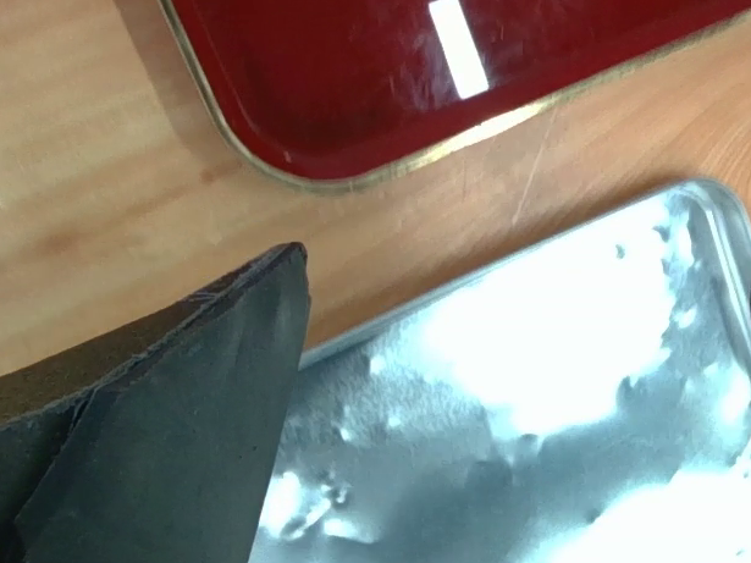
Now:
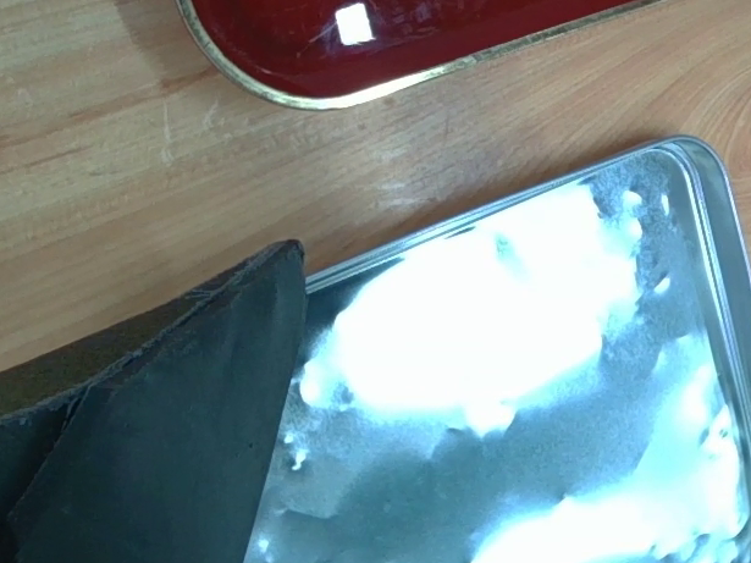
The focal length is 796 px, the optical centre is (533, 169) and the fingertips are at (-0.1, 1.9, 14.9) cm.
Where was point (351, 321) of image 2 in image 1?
[385, 366]
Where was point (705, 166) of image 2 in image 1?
[724, 204]
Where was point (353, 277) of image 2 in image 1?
[384, 330]
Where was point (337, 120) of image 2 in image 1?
[362, 192]
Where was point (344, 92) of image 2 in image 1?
[364, 169]
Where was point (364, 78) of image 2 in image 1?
[383, 154]
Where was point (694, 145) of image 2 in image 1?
[712, 186]
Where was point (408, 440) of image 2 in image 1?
[441, 472]
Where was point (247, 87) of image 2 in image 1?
[269, 173]
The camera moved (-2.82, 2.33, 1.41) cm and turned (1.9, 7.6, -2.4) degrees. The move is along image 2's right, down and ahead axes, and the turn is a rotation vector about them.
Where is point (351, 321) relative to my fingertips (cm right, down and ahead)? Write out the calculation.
Same point in image 1: (385, 366)
Lens distortion: small
Without the rotation = (385, 366) rotated by (-1.9, -7.6, 2.4) degrees = (261, 393)
Disparity in x = 261 - 351 = -90 px
Pixels from centre = 261 - 533 = -272 px
Depth = (focal length * move right - pixels from centre * move ahead) / disparity = (796 * (-2.82) - (-272) * 1.41) / (-90) = (-2244.72 - (-383.52)) / (-90) = -1861.2 / (-90) = 20.7 cm
Right of the camera = (x - centre x) * depth / focal length = (351 - 533) * 20.7 / 796 = -4.7 cm
Down from the camera = (y - centre y) * depth / focal length = (321 - 169) * 20.7 / 796 = 4.0 cm
Offset = (right, down, depth) - fingertips = (-4.7, 4.0, 20.7) - (-0.1, 1.9, 14.9) = (-4.6, 2.1, 5.8) cm
Between the fingers? no
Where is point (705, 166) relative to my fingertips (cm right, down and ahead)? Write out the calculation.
Same point in image 1: (724, 204)
Lens distortion: small
Without the rotation = (724, 204) rotated by (-1.9, -7.6, 2.4) degrees = (613, 235)
Disparity in x = 613 - 705 = -92 px
Pixels from centre = 613 - 533 = 80 px
Depth = (focal length * move right - pixels from centre * move ahead) / disparity = (796 * (-2.82) - 80 * 1.41) / (-92) = (-2244.72 - 112.8) / (-92) = -2357.52 / (-92) = 25.6 cm
Right of the camera = (x - centre x) * depth / focal length = (705 - 533) * 25.6 / 796 = 5.5 cm
Down from the camera = (y - centre y) * depth / focal length = (166 - 169) * 25.6 / 796 = -0.1 cm
Offset = (right, down, depth) - fingertips = (5.5, -0.1, 25.6) - (-0.1, 1.9, 14.9) = (5.6, -2.0, 10.7) cm
Between the fingers? no
